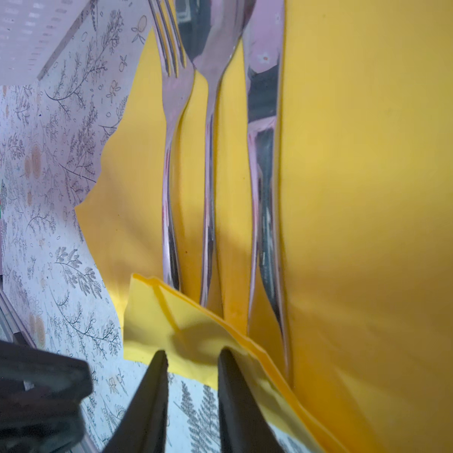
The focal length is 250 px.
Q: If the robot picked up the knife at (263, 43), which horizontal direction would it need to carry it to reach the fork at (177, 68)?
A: Left
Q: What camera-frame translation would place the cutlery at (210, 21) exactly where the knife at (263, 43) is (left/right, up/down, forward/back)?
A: Right: 19 millimeters / down: 12 millimeters / back: 6 millimeters
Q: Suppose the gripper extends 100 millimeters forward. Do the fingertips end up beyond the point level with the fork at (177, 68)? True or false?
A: True
